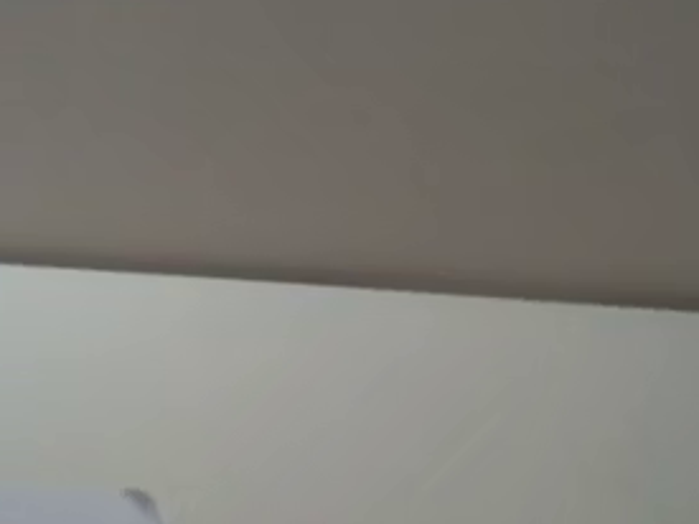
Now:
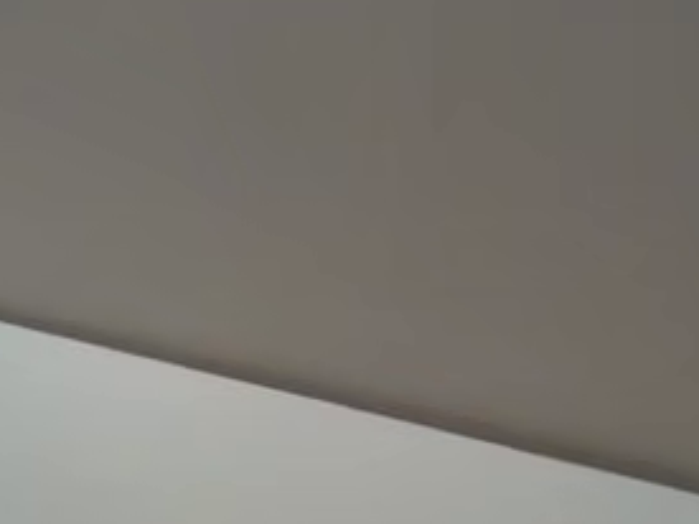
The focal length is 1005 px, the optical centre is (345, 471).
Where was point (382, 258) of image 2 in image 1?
[22, 107]
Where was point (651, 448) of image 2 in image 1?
[307, 251]
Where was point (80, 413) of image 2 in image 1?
out of view
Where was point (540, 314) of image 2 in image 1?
[178, 139]
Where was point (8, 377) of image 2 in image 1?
out of view
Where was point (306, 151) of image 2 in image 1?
out of view
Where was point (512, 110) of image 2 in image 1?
out of view
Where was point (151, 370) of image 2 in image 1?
out of view
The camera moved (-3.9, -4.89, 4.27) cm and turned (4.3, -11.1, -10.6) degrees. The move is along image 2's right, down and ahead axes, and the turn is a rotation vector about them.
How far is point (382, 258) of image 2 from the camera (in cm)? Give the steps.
Same point in image 1: (22, 107)
Lens distortion: small
Corrected for the turn = (22, 107) rotated by (-4.3, 11.1, 10.6) degrees = (291, 169)
Disparity in x = 291 - 382 = -91 px
Pixels from centre = 291 - 345 = -54 px
Depth = (focal length * move right - pixels from centre * move ahead) / disparity = (1005 * (-3.9) - (-54) * 4.27) / (-91) = (-3919.5 - (-230.58)) / (-91) = -3688.92 / (-91) = 40.5 cm
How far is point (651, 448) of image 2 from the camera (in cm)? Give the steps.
Same point in image 1: (307, 251)
Lens distortion: small
Corrected for the turn = (307, 251) rotated by (-4.3, 11.1, 10.6) degrees = (536, 341)
Disparity in x = 536 - 651 = -115 px
Pixels from centre = 536 - 345 = 191 px
Depth = (focal length * move right - pixels from centre * move ahead) / disparity = (1005 * (-3.9) - 191 * 4.27) / (-115) = (-3919.5 - 815.57) / (-115) = -4735.07 / (-115) = 41.2 cm
